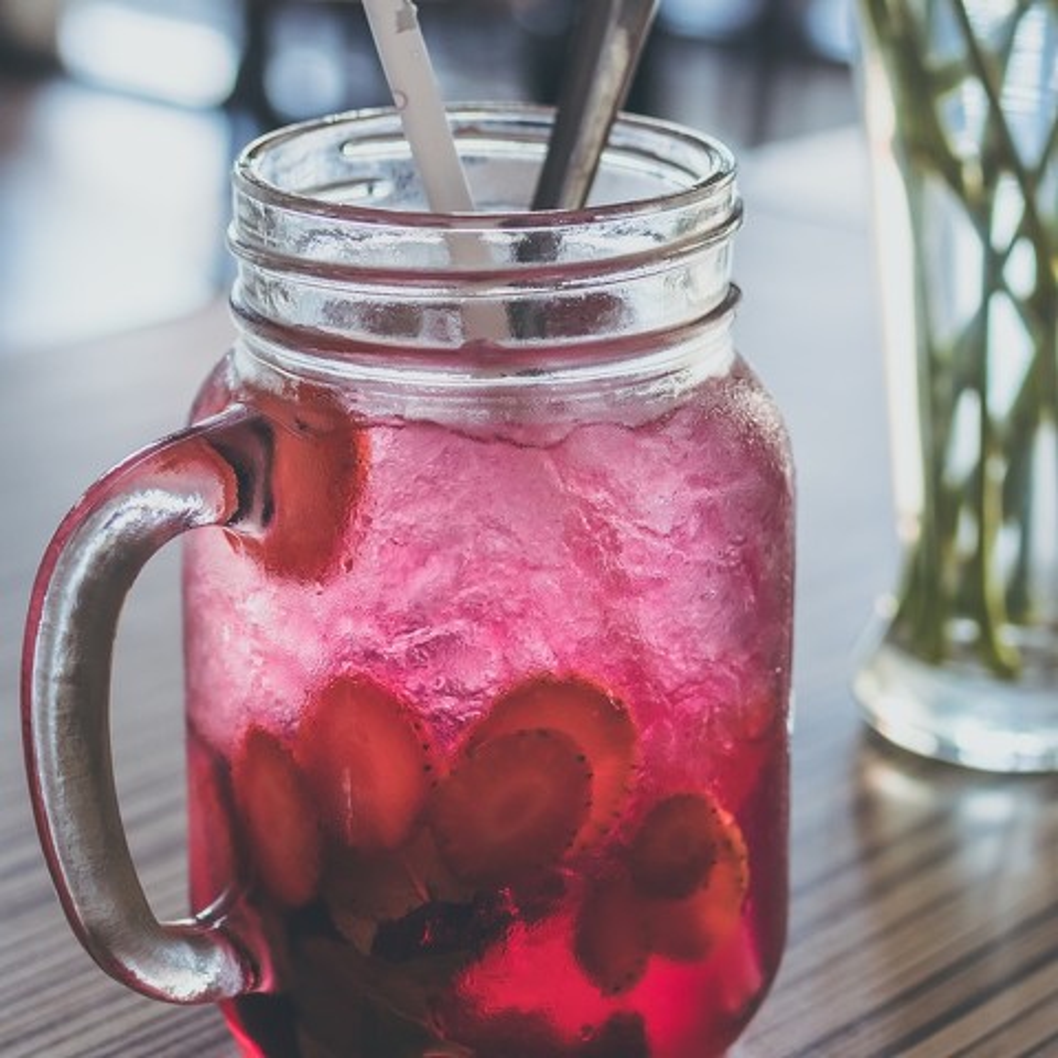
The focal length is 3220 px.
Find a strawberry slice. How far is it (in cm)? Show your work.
Location: (307, 483)
Edges: (298, 578), (318, 386)
Size in the image = √((318 - 298)² + (578 - 386)²) = 193 px
Real size ≈ 2.5 cm
Distance = focal length · real size / size in the image = 3220 · 2.5 / 193 = 41.7 cm
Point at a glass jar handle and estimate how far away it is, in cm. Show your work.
Location: (84, 706)
Edges: (111, 975), (128, 459)
Size in the image = √((128 - 111)² + (975 - 459)²) = 516 px
Real size ≈ 6.7 cm
Distance = focal length · real size / size in the image = 3220 · 6.7 / 516 = 41.8 cm
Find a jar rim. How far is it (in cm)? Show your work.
Location: (486, 126)
Edges: (234, 166), (732, 170)
Size in the image = √((732 - 234)² + (170 - 166)²) = 498 px
Real size ≈ 7.1 cm
Distance = focal length · real size / size in the image = 3220 · 7.1 / 498 = 45.9 cm
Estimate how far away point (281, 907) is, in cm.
43.7
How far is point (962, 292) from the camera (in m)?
0.564
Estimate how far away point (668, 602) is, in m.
0.431
